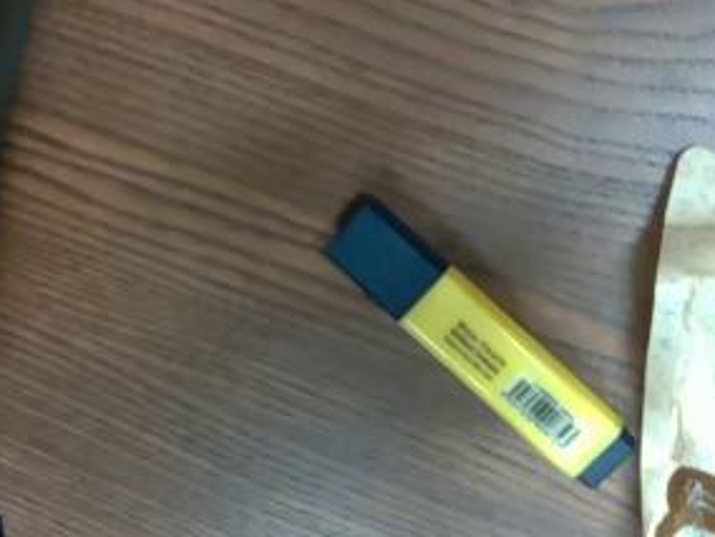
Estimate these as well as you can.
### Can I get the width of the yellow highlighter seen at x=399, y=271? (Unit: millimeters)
It's about 24 mm across.

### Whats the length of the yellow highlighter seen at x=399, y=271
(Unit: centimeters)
Maybe 11.4 cm.

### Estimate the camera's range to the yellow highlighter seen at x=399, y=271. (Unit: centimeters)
About 25.1 cm from the camera.

